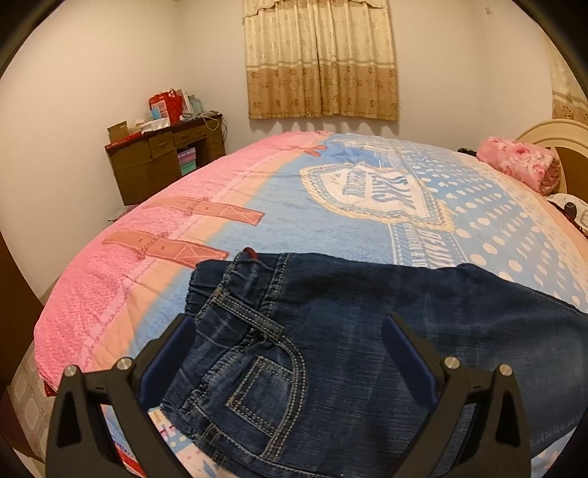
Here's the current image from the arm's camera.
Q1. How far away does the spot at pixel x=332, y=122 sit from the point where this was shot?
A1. 196.0cm

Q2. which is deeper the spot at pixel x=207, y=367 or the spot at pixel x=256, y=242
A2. the spot at pixel x=256, y=242

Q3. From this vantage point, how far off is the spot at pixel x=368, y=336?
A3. 17.0cm

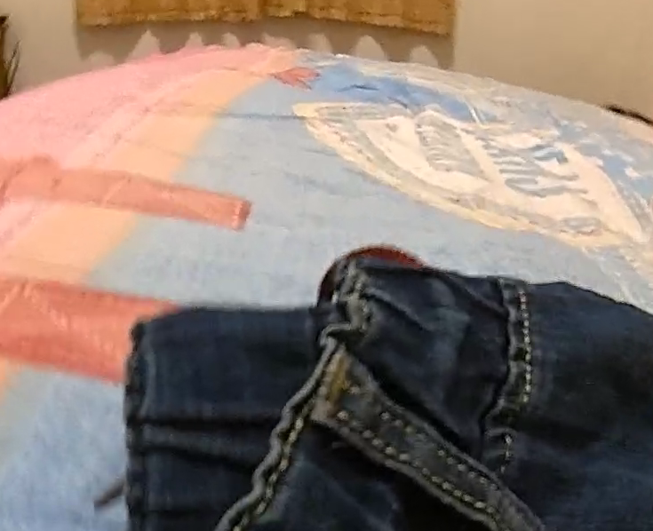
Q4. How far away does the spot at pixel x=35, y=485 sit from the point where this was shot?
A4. 11.6cm

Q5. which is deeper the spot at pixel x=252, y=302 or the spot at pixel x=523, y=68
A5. the spot at pixel x=523, y=68

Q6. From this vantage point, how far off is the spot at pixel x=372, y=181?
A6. 36.0cm

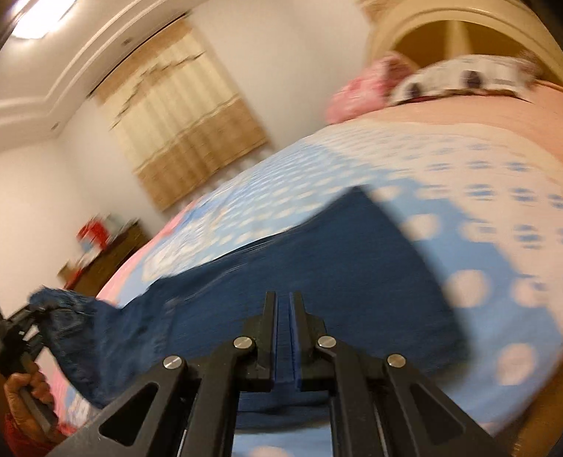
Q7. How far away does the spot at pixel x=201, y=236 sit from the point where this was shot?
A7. 55.4cm

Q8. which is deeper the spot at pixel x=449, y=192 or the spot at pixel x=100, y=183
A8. the spot at pixel x=100, y=183

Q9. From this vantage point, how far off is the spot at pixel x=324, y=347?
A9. 7.3cm

